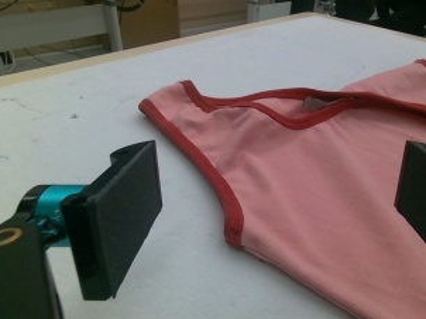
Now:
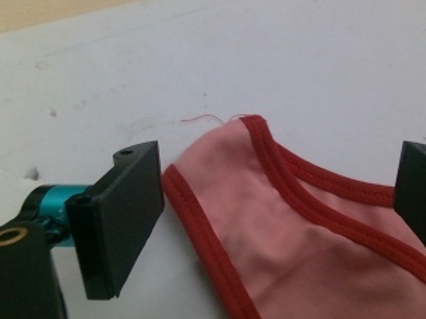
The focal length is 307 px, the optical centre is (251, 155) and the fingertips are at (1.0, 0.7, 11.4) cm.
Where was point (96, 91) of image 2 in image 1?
[103, 89]
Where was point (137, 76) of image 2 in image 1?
[125, 83]
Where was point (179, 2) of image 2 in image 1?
[147, 56]
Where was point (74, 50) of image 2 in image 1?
[89, 77]
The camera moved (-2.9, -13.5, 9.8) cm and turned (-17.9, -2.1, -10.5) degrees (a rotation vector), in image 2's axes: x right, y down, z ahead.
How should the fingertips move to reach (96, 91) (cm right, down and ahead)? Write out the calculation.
Match in image 1: (103, 89)
Lens distortion: small
Corrected for the turn = (103, 89) rotated by (17.9, 2.1, 10.5) degrees = (122, -50)
Shift in y = -50 - 91 = -141 px
Pixels from centre = -50 - 155 = -205 px
Depth = (focal length * move down - pixels from centre * move ahead) / shift = (307 * (-13.5) - (-205) * 9.8) / (-141) = (-4144.5 - (-2009)) / (-141) = -2135.5 / (-141) = 15.1 cm
Right of the camera = (x - centre x) * depth / focal length = (96 - 251) * 15.1 / 307 = -7.6 cm
Down from the camera = (y - centre y) * depth / focal length = (91 - 155) * 15.1 / 307 = -3.1 cm
Offset = (right, down, depth) - fingertips = (-7.6, -3.1, 15.1) - (1.0, 0.7, 11.4) = (-8.6, -3.8, 3.7) cm
Between the fingers? no
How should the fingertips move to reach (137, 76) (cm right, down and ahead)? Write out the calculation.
Match in image 1: (125, 83)
Lens distortion: small
Corrected for the turn = (125, 83) rotated by (17.9, 2.1, 10.5) degrees = (147, -53)
Shift in y = -53 - 76 = -129 px
Pixels from centre = -53 - 155 = -208 px
Depth = (focal length * move down - pixels from centre * move ahead) / shift = (307 * (-13.5) - (-208) * 9.8) / (-129) = (-4144.5 - (-2038.4)) / (-129) = -2106.1 / (-129) = 16.3 cm
Right of the camera = (x - centre x) * depth / focal length = (137 - 251) * 16.3 / 307 = -6.1 cm
Down from the camera = (y - centre y) * depth / focal length = (76 - 155) * 16.3 / 307 = -4.2 cm
Offset = (right, down, depth) - fingertips = (-6.1, -4.2, 16.3) - (1.0, 0.7, 11.4) = (-7.1, -4.9, 4.9) cm
Between the fingers? no
